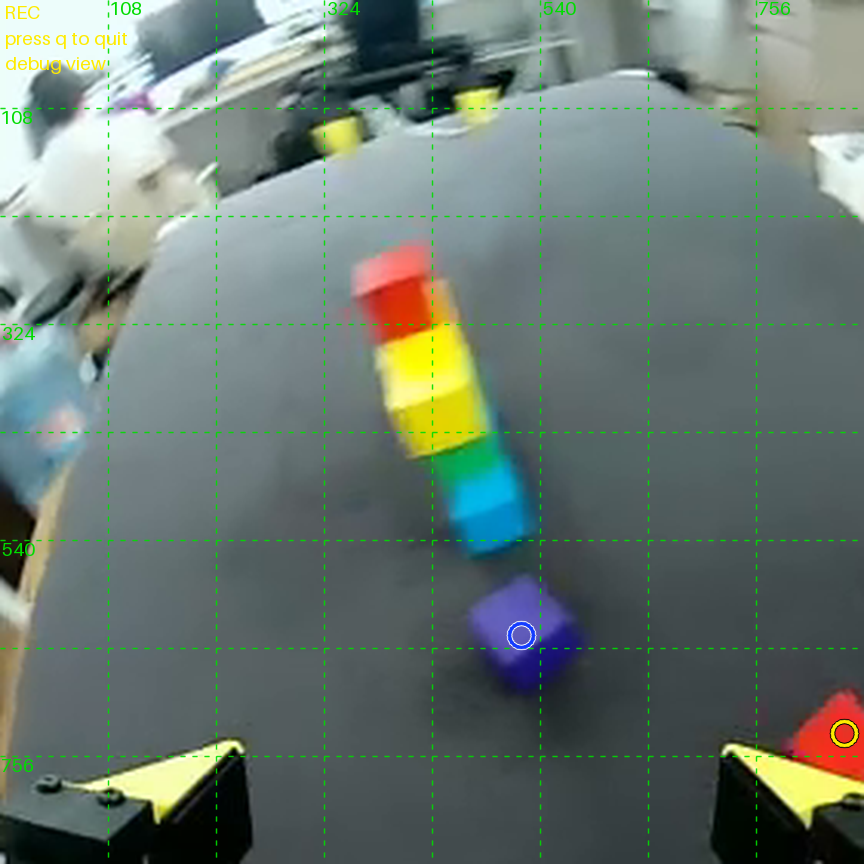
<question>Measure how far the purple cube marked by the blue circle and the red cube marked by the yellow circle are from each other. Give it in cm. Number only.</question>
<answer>13.0</answer>
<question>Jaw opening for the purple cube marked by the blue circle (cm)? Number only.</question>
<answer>4.2</answer>
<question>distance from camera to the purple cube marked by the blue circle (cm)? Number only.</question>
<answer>25.3</answer>
